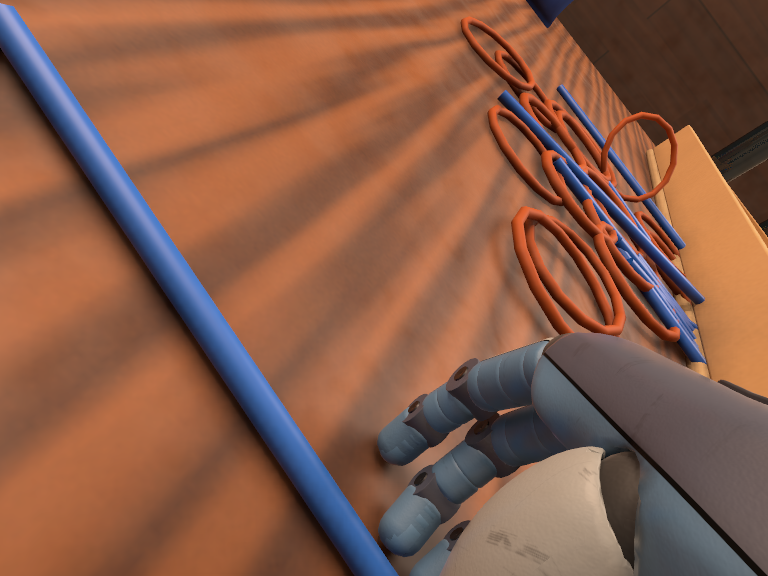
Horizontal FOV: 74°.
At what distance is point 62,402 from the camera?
11.4 centimetres

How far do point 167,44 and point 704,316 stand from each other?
1.762ft

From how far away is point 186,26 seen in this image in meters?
0.218

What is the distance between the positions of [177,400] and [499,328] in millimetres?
180

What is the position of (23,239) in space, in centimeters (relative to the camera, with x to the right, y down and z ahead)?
(-8.9, -1.2, 12.6)

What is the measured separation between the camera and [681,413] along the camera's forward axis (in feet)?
0.235

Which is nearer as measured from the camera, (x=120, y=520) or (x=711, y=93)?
(x=120, y=520)

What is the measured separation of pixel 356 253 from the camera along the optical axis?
0.714ft

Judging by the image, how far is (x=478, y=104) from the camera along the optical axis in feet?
1.507

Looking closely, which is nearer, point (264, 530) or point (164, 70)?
point (264, 530)

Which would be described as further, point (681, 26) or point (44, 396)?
point (681, 26)

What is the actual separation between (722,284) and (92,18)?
597 millimetres

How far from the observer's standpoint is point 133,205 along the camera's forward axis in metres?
0.141

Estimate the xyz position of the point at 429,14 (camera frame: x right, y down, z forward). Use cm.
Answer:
(4.5, -26.9, 50.4)

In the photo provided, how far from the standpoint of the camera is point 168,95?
0.188 metres

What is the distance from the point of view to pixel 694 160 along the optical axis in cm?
92.1

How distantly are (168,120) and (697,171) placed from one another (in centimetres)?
92.5

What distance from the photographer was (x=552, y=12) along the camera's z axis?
3.661 feet

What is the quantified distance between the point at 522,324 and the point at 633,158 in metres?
0.872

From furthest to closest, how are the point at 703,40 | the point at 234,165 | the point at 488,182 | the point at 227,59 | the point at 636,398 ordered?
the point at 703,40
the point at 488,182
the point at 227,59
the point at 234,165
the point at 636,398

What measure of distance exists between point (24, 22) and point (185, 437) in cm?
12.9

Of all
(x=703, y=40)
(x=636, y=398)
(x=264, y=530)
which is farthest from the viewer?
(x=703, y=40)

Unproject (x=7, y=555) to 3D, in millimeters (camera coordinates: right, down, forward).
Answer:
(-70, 49, 95)
